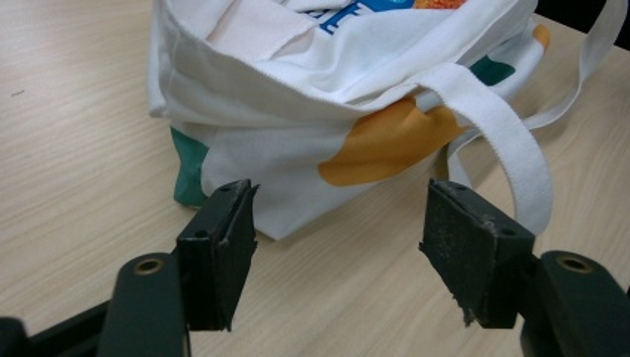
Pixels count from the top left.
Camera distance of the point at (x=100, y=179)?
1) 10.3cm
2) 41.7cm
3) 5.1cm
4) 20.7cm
4
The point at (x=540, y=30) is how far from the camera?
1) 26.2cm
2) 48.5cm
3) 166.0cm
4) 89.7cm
1
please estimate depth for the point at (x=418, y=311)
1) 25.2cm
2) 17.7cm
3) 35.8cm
2
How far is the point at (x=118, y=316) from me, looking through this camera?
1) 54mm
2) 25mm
1
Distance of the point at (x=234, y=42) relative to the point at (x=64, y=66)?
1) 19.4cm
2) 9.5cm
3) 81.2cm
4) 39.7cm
1
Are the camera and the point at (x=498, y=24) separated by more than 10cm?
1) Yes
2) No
1
